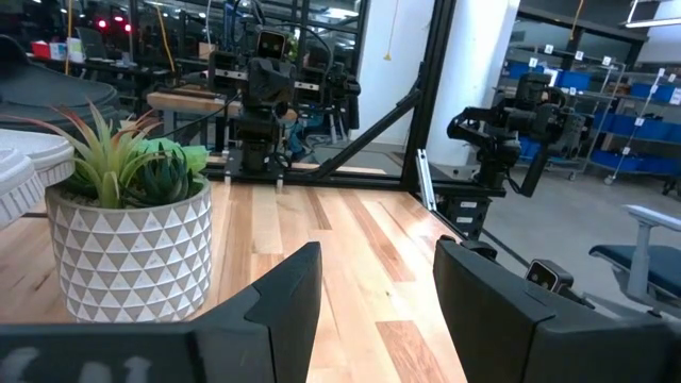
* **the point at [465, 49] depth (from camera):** 14.3 ft
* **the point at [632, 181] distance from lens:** 17.3 ft
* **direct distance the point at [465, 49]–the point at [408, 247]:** 14.7 ft
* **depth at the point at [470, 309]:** 0.3 ft
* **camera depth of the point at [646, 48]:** 15.5 ft
